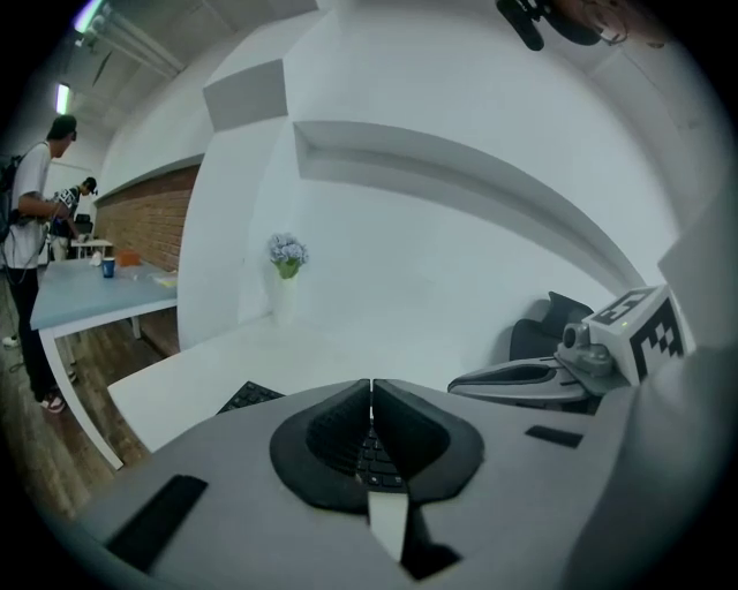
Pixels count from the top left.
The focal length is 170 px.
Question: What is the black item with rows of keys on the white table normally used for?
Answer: It is normally used for typing text and commands into a computer.

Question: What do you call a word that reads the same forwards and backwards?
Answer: A palindrome

Question: How far into the scene is the surface at 293,302, counting from the camera? Report lengths in centimeters. Number only.
Answer: 59.5

Question: Estimate depth: the surface at 308,327. Report lengths in centimeters. Number only.
Answer: 63.1

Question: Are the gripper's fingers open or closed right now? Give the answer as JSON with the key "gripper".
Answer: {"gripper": "closed"}

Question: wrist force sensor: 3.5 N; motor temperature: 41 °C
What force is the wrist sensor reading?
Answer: 3.5 N

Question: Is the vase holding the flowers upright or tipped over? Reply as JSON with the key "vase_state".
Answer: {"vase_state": "upright"}

Question: Distance of the surface at 272,234 from camera < 80 centimetres?
Answer: yes

